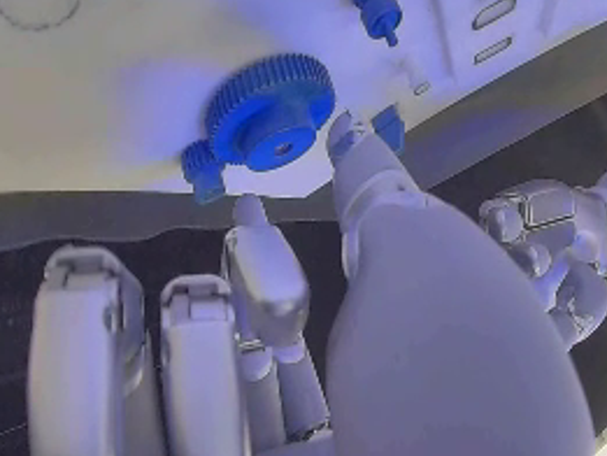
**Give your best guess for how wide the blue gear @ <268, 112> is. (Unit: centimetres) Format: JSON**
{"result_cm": 5.6}

